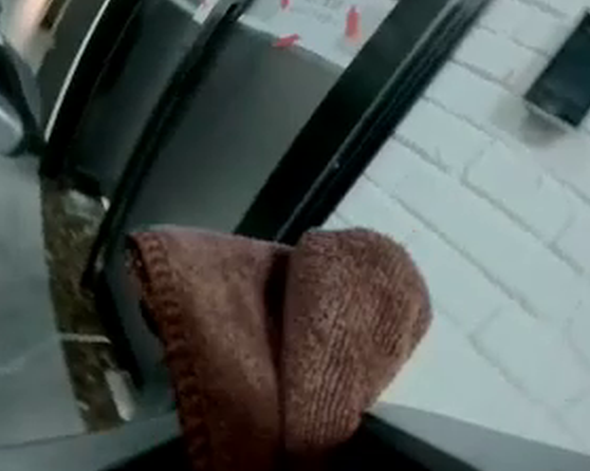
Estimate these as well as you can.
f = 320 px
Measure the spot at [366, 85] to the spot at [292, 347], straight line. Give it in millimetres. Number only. 389
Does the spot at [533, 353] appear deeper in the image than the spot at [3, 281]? no
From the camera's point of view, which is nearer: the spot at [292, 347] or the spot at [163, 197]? spot at [292, 347]
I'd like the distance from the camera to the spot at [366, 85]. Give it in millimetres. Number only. 383
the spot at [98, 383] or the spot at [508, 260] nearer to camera spot at [508, 260]
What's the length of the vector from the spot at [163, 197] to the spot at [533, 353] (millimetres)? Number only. 1151
